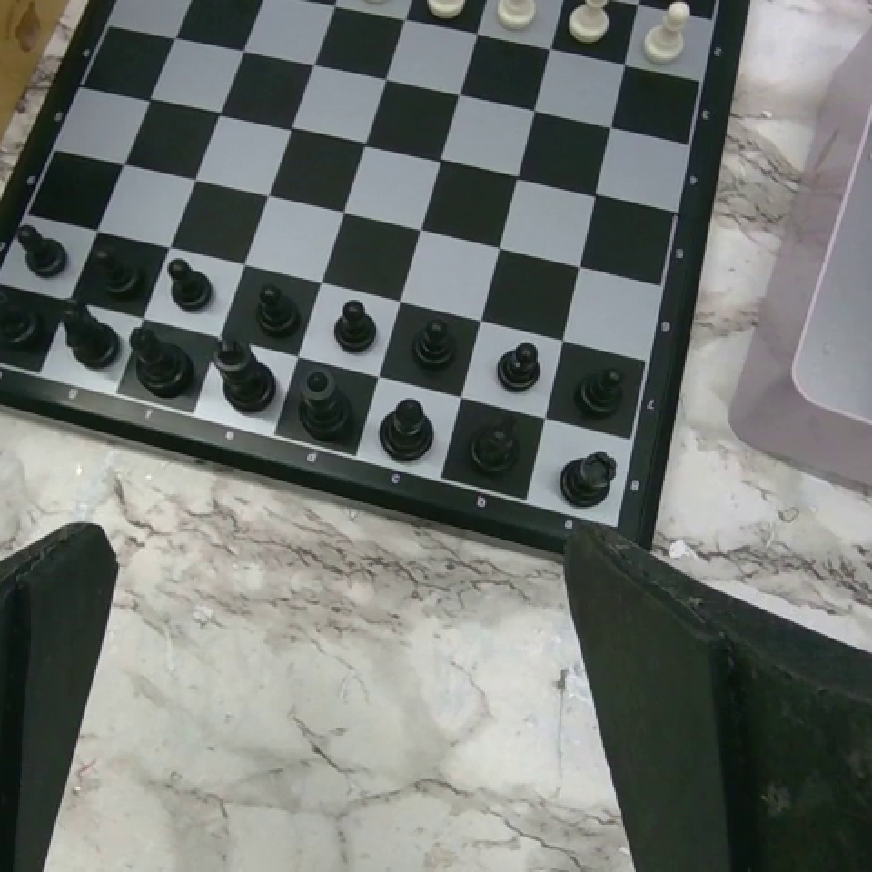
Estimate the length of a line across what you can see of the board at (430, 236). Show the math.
Real size: about 28.0 cm
Endpoints: (19, 162), (697, 285)
Apparent size = sqrt((697 - 19)^2 + (285 - 162)^2) = 689 px
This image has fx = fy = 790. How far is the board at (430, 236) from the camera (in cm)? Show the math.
Distance from the camera = focal length * real size / apparent size = 790 * 28.0 / 689 = 32.1 cm
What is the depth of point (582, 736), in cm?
27.7
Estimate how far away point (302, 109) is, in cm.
32.9
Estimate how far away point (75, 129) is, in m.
0.332
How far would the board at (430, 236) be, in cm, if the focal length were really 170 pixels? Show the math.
Distance from the camera = focal length * real size / apparent size = 170 * 28.0 / 689 = 6.9 cm
